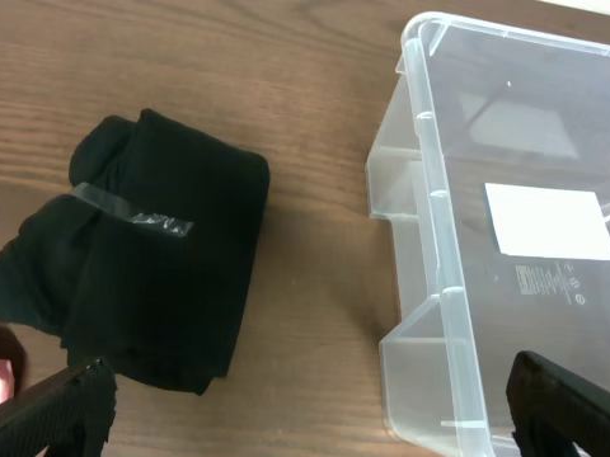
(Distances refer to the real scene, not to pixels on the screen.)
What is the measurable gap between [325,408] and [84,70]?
0.344 metres

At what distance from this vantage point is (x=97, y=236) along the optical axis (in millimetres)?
250

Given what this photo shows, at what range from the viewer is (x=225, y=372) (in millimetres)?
253

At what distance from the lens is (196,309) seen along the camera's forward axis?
25.2 cm

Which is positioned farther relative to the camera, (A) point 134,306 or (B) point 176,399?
(B) point 176,399

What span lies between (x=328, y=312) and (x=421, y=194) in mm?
128

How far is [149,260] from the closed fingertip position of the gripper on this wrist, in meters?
0.184

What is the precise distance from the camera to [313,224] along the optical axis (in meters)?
0.341

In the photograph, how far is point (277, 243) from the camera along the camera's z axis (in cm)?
32.7

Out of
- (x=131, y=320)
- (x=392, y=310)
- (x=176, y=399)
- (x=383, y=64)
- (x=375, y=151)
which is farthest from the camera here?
(x=383, y=64)

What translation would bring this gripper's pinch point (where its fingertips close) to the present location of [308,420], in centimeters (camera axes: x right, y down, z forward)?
(0.3, 9.7, 18.3)

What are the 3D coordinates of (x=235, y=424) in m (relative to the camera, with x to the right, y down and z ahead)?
(-0.045, 0.128, 0.268)

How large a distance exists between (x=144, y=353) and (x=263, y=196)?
13.5 cm

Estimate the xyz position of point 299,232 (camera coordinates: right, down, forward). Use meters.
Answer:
(-0.005, 0.004, 0.335)

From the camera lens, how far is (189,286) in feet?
0.837

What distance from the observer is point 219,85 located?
381 mm

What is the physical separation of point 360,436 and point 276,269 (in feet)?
0.430

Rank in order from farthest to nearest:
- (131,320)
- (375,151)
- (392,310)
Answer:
(375,151) > (392,310) > (131,320)

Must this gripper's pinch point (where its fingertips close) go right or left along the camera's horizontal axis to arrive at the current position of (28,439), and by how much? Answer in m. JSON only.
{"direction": "left", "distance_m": 0.045}

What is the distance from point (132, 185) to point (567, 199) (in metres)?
0.384

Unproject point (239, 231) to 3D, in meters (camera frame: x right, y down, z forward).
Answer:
(-0.045, 0.002, 0.283)

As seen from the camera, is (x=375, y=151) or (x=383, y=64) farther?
(x=383, y=64)

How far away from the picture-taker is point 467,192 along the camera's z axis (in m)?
0.373

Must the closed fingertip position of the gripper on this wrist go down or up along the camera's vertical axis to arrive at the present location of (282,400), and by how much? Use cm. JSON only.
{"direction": "down", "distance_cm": 8.4}

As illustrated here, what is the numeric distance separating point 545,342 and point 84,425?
1.132ft

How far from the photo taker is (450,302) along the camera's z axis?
7.38 inches
